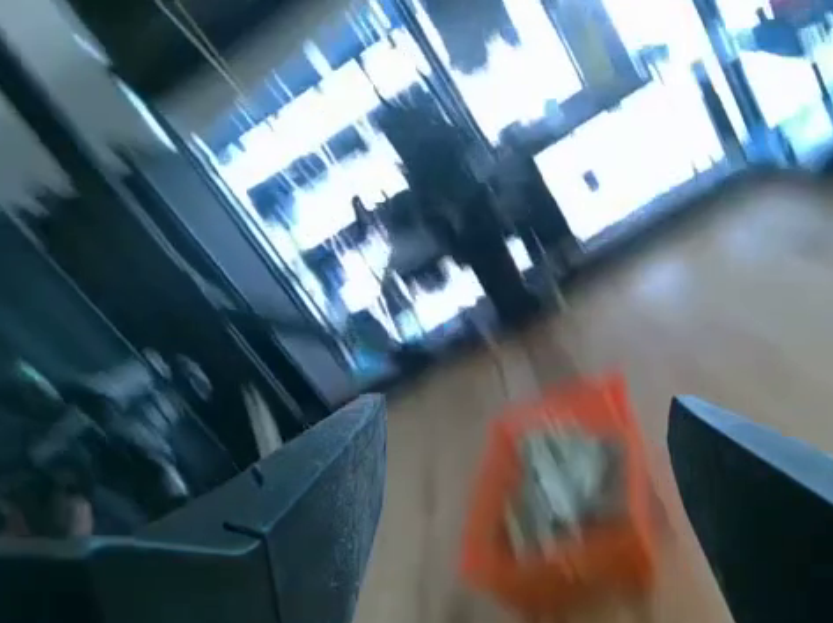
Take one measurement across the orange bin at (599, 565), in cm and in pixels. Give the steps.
Actual size ≈ 11.8 cm
Edges: (467, 516), (651, 485)
Size in pixels = √((651 - 467)² + (516 - 485)²) = 187 px
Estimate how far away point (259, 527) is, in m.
0.061
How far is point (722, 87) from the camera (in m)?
0.928
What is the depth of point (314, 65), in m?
0.865
